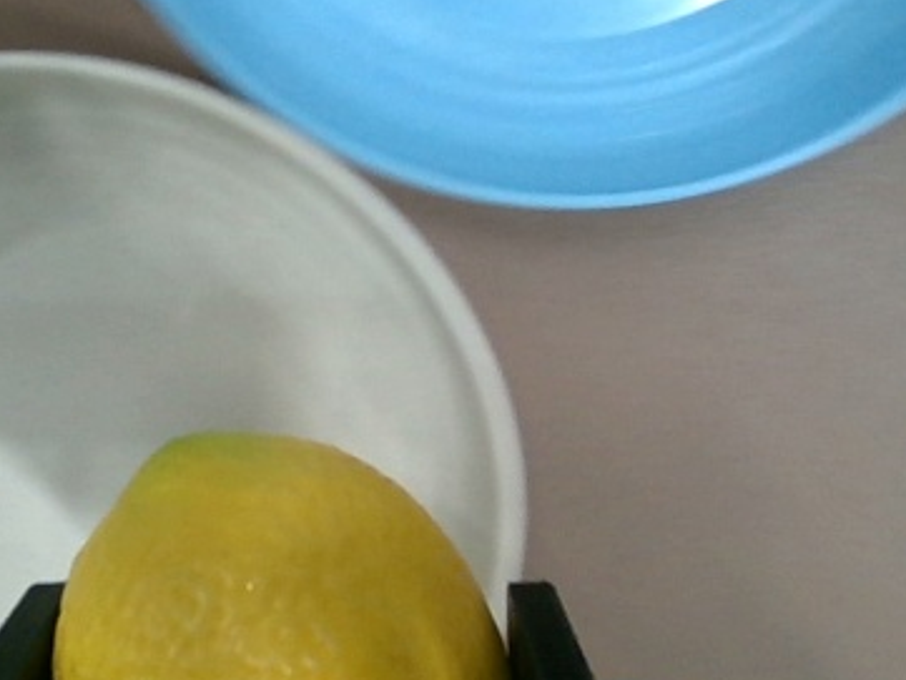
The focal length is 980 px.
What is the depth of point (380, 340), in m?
0.218
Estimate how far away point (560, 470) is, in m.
0.229
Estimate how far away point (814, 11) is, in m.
0.198
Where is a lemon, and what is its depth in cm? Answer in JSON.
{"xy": [282, 648], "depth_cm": 12.4}
